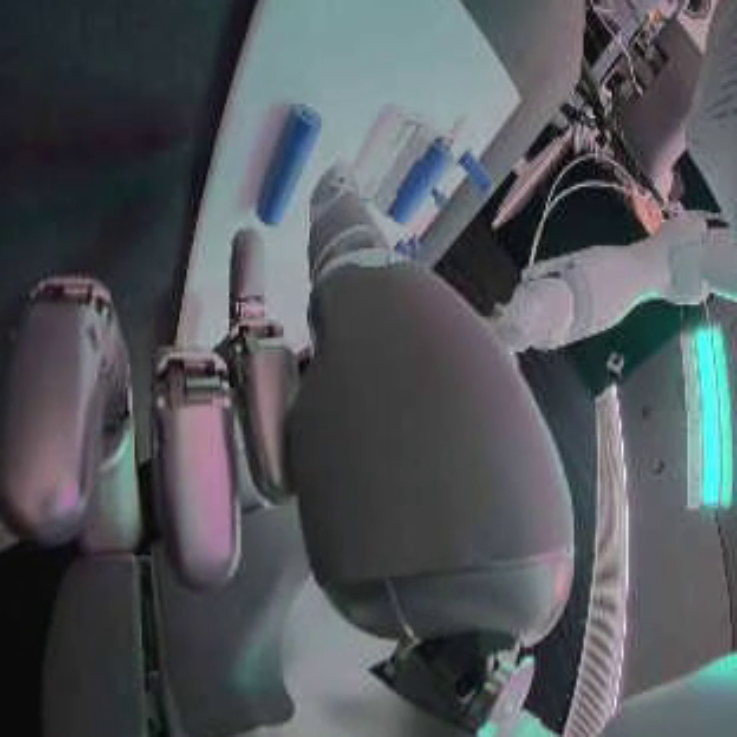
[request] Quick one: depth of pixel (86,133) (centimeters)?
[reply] 6 cm.
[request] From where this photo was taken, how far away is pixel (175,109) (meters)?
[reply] 0.08 m.
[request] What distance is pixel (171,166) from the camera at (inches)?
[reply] 4 in.
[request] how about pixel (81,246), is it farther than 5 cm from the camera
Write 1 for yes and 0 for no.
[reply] 1
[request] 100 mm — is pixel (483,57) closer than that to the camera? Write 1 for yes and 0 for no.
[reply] 0
